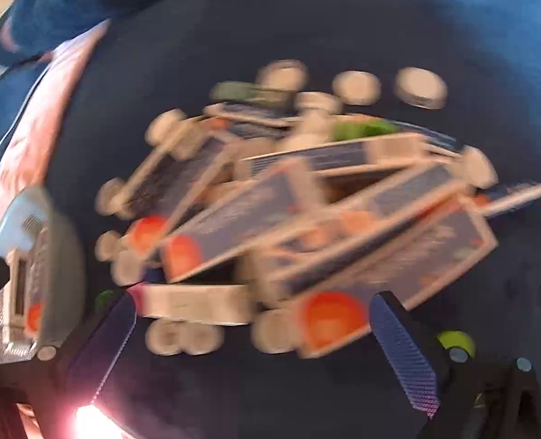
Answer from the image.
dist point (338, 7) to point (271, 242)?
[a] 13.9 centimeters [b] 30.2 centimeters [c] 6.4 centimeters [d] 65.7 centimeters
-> [b]
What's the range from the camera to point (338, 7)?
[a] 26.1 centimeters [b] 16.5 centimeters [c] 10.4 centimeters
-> [a]
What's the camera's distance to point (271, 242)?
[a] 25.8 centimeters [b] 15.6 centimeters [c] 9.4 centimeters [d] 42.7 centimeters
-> [b]
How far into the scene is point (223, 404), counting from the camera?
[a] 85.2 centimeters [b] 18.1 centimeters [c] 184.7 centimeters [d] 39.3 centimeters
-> [b]
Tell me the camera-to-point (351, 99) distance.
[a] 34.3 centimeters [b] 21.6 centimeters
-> [b]
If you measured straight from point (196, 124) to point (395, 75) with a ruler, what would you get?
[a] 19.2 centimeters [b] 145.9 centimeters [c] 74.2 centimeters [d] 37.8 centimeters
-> [a]
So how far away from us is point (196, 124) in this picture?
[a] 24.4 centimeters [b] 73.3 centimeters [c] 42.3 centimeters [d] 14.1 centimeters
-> [a]
